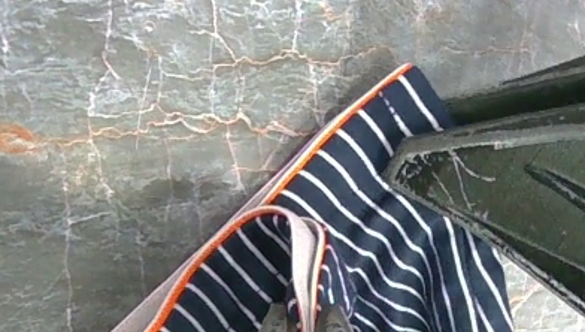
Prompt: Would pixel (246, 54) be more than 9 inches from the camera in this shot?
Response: No.

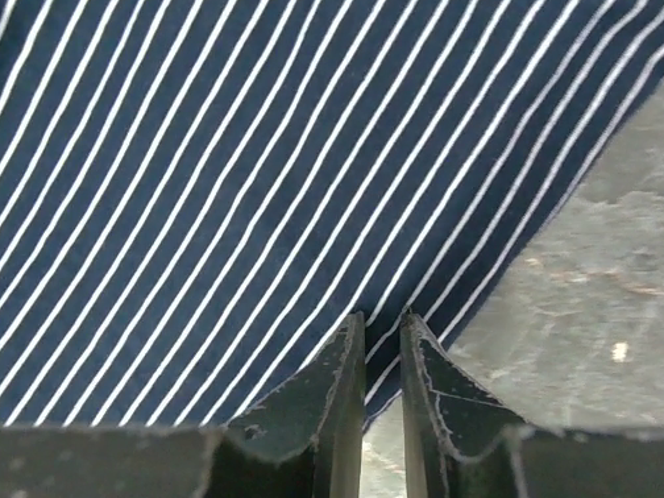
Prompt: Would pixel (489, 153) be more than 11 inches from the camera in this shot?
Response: No.

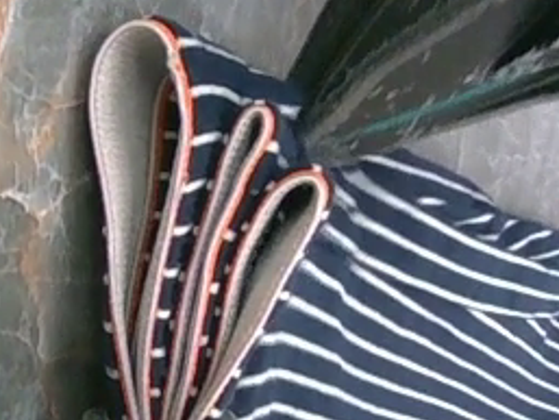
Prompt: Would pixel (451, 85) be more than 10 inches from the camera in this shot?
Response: No.

